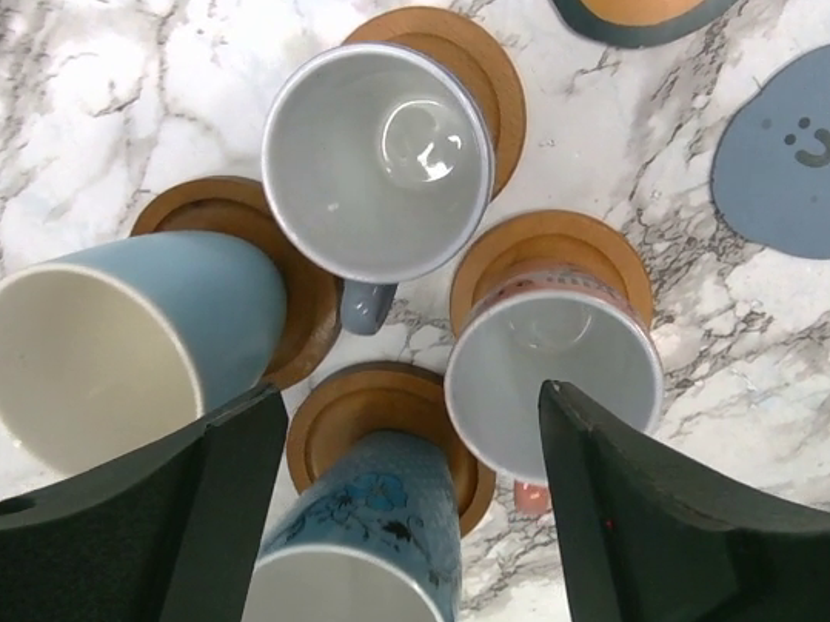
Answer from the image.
1. Suppose the picture is spun 180°: on which side of the pale cup at [553, 365] does the grey-white cup at [378, 162] land, left or right?
[A] left
[B] right
[B] right
2. After the grey-white cup at [378, 162] and the pale cup at [553, 365] trade places, the pale cup at [553, 365] ends up on which side of where it started in the image, left or right?
[A] left
[B] right
[A] left
3. Suppose the image is rotated 180 degrees. Which of the grey-white cup at [378, 162] or the pale cup at [553, 365] would end up nearer the top edge?
[A] the grey-white cup
[B] the pale cup
[B] the pale cup
4. Sweeping a ruler's edge bottom-to-top across the picture, which object does it meet first, the grey-white cup at [378, 162] or the light blue cup at [111, 350]?
[A] the light blue cup
[B] the grey-white cup
[A] the light blue cup
